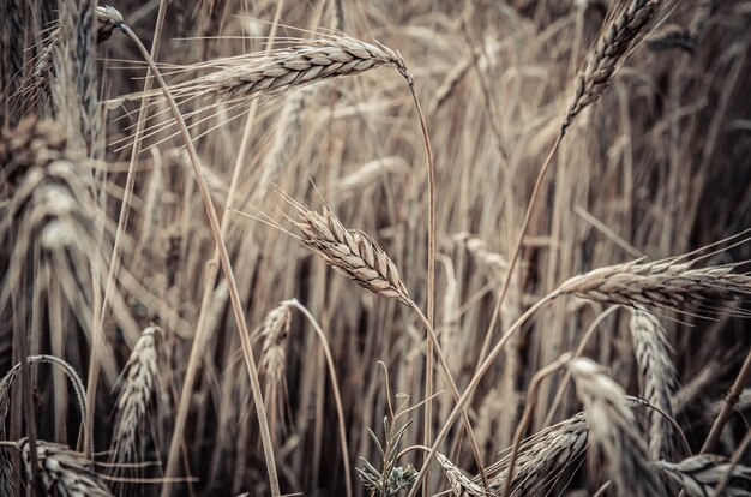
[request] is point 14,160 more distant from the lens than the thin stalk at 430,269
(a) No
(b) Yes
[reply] (a)
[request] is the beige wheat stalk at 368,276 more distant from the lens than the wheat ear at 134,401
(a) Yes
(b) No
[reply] (b)
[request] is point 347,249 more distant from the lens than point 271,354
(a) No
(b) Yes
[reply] (a)
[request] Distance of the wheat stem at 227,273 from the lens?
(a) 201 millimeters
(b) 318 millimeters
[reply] (b)
